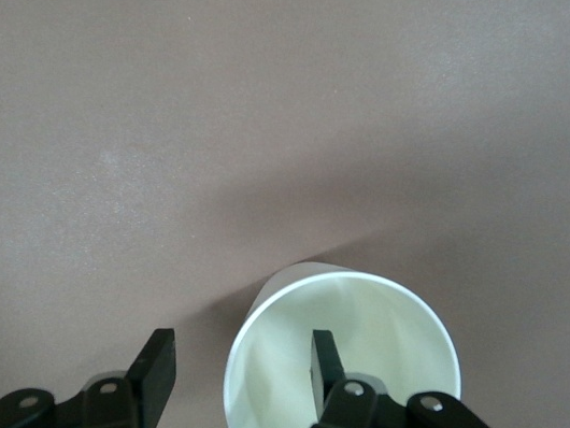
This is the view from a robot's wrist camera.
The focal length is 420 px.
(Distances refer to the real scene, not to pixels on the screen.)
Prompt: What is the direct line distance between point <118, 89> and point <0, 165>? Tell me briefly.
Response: Roughly 0.071 m.

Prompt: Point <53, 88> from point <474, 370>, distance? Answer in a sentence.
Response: It's about 0.262 m.

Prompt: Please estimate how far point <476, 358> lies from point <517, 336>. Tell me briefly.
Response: Roughly 0.025 m.

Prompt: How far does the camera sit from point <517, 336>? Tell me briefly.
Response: Looks like 0.226 m.

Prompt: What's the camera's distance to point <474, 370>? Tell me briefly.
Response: Roughly 0.225 m from the viewpoint.

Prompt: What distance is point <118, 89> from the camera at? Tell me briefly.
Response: Roughly 0.205 m from the viewpoint.

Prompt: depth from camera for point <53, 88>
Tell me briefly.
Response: About 0.202 m.

